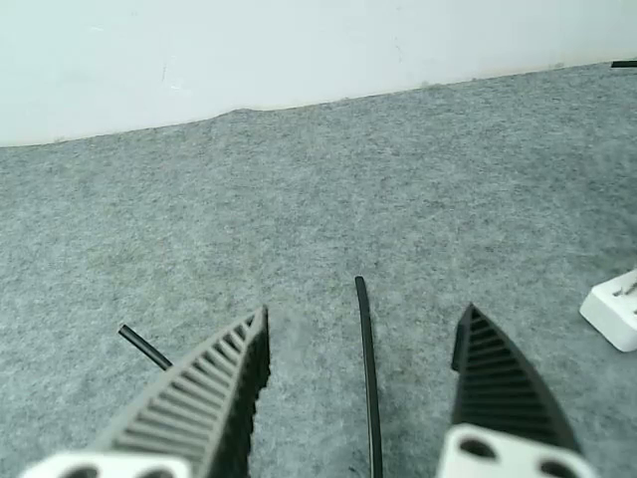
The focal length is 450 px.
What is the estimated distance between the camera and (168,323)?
0.909 feet

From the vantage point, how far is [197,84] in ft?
1.442

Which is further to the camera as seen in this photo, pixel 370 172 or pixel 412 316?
pixel 370 172

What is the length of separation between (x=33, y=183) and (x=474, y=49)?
0.432 m

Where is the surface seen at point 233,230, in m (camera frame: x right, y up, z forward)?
(-0.061, 0.006, 0.331)

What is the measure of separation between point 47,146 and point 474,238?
1.421ft

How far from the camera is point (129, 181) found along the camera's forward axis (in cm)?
39.9

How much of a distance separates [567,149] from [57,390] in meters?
0.379

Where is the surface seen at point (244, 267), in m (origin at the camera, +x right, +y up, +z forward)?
(-0.048, -0.019, 0.302)

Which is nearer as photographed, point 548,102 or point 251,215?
point 251,215

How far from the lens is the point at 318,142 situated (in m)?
0.400

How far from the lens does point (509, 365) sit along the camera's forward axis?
0.095 meters

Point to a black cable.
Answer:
(369, 389)

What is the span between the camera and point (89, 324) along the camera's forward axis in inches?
11.27

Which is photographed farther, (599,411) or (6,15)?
(6,15)

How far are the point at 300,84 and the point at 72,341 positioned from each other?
0.303 metres

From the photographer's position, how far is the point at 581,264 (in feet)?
0.860

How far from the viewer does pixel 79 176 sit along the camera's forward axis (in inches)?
16.42
